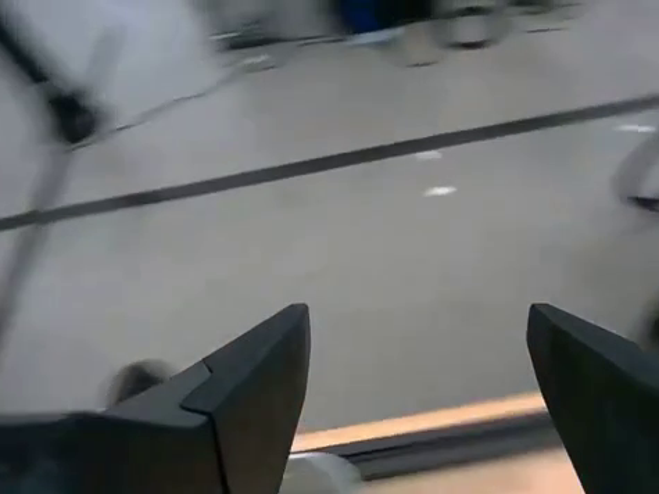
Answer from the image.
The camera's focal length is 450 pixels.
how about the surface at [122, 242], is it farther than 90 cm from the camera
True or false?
true

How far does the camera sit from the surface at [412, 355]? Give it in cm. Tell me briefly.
The camera depth at the surface at [412, 355] is 114 cm.

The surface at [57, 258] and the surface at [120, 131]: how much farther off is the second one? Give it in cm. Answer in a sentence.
The extra depth of the surface at [120, 131] over the surface at [57, 258] is 35 cm.

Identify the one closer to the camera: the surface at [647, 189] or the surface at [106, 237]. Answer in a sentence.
Between the surface at [647, 189] and the surface at [106, 237], the lens is nearest to the surface at [647, 189].

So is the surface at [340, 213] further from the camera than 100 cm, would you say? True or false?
true

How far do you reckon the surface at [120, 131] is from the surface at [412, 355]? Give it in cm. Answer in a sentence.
The surface at [412, 355] lies at a distance from the surface at [120, 131] of about 158 cm.

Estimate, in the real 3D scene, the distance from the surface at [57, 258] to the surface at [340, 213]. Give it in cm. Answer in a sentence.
The distance separating the surface at [57, 258] and the surface at [340, 213] is roughly 99 cm.

